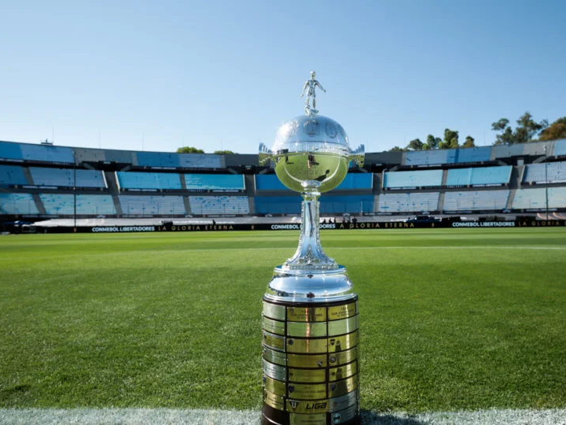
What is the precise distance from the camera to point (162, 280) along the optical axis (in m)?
6.83

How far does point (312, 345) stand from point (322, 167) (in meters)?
0.94

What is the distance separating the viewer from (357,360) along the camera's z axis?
201 centimetres

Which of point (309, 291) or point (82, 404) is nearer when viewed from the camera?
point (309, 291)

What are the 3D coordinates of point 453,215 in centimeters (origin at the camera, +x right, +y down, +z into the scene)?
(2026, 32, 4607)

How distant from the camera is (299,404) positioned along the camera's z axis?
1.87m

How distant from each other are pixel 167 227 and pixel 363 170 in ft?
104

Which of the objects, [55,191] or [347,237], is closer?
[347,237]

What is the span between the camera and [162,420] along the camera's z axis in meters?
2.22

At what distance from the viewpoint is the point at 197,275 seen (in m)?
7.25

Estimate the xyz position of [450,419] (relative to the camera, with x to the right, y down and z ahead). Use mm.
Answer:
(898, 1107, 2082)

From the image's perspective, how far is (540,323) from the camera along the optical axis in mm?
3720

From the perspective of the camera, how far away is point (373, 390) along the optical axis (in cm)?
247

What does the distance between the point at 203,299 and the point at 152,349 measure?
1854 millimetres

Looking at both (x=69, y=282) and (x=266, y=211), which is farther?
(x=266, y=211)

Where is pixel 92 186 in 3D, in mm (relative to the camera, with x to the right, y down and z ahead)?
(-22844, -3084, 49858)

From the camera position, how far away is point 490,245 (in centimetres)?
1259

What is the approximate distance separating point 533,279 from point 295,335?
5.80m

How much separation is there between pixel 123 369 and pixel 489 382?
2.50m

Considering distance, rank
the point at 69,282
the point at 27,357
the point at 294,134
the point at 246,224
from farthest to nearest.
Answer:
the point at 246,224 > the point at 69,282 > the point at 27,357 > the point at 294,134

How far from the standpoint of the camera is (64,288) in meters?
6.23

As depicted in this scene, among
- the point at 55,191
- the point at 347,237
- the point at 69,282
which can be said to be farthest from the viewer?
the point at 55,191

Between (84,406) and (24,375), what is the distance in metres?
0.78
